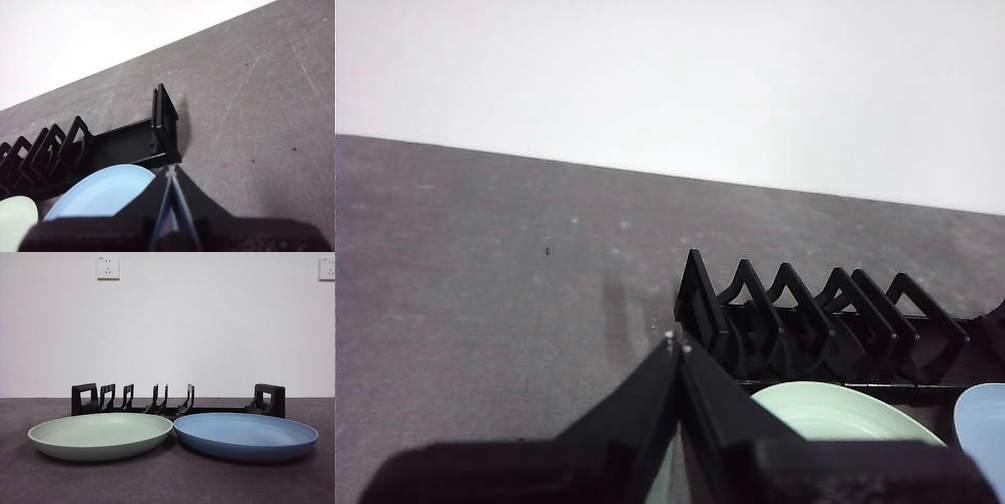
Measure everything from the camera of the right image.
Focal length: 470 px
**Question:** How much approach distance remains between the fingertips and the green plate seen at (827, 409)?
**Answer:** 21 cm

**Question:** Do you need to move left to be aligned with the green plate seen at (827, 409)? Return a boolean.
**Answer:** false

